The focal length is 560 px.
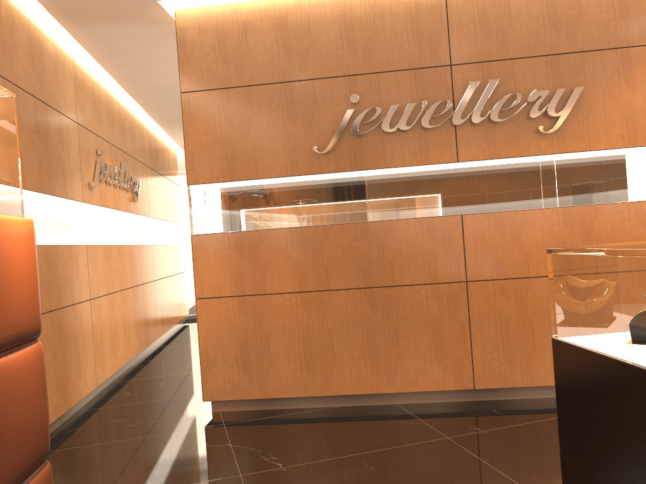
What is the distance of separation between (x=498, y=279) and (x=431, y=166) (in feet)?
3.31

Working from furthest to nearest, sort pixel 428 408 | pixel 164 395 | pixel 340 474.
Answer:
pixel 164 395 > pixel 428 408 > pixel 340 474

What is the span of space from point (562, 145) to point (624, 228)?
0.77 m

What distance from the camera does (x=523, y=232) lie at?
13.9 ft

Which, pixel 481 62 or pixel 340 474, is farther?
pixel 481 62

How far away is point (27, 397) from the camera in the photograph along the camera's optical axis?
6.74 feet

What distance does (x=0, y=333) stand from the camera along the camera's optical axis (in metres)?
1.91

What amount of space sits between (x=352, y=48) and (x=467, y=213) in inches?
61.7

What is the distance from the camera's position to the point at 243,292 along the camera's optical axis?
4.46m

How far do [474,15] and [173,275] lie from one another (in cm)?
687

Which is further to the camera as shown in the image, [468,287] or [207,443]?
[468,287]

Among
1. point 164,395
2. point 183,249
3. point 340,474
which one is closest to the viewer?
point 340,474

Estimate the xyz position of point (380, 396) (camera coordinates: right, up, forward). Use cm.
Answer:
(46, -122, 442)

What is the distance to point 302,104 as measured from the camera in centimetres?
441

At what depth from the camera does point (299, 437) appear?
12.5 feet

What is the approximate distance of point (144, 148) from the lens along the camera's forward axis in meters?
8.00

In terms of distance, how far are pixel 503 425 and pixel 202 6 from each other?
387 centimetres

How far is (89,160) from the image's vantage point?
18.2 feet

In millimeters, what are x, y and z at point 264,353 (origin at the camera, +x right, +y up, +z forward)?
(-469, -886, 4451)

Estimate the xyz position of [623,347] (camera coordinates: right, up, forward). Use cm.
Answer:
(100, -35, 185)

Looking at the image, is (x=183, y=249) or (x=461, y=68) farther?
(x=183, y=249)

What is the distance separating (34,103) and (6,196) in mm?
2588

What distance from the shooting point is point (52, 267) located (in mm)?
4428
